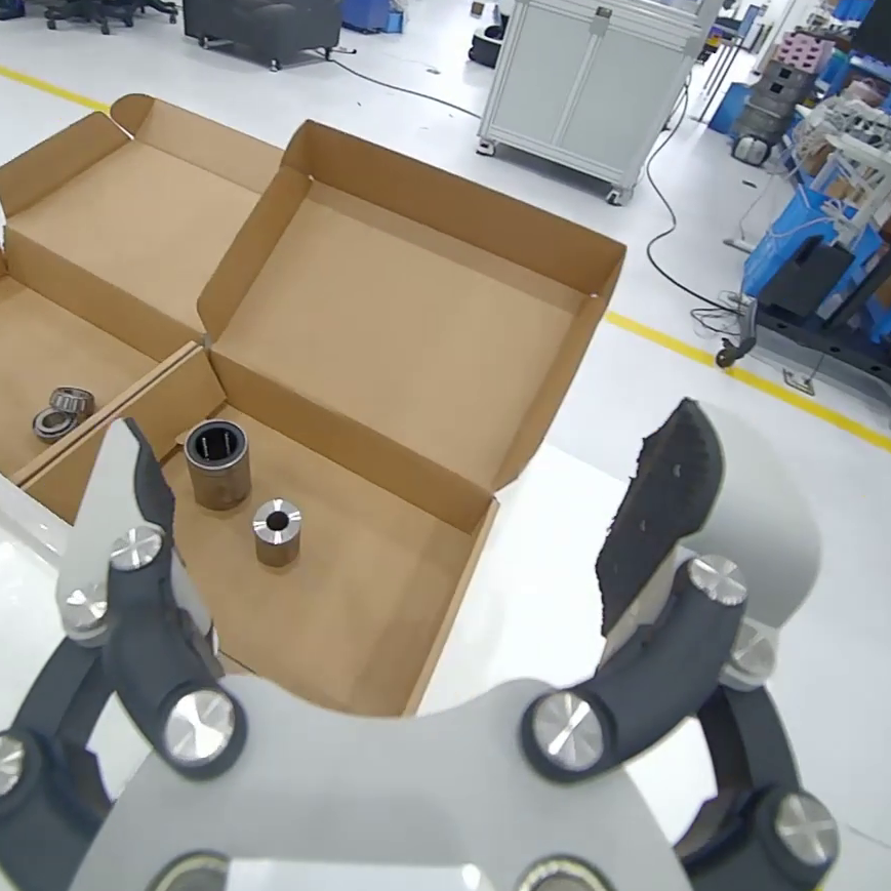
The dark cylindrical sleeve at (218, 464): how wide?
[1] 1.3 cm [2] 2.5 cm [3] 8.7 cm [4] 4.7 cm
=> 4
what is distance of the shorter steel bushing at (278, 529) to the camera
[1] 22.1 cm [2] 73.0 cm [3] 40.2 cm [4] 12.2 cm
=> 3
The dark cylindrical sleeve at (218, 464) length?
[1] 4.2 cm [2] 8.1 cm
=> 2
What's the camera's distance to the dark cylindrical sleeve at (218, 464)?
[1] 144.1 cm [2] 74.7 cm [3] 277.8 cm [4] 38.8 cm
=> 4
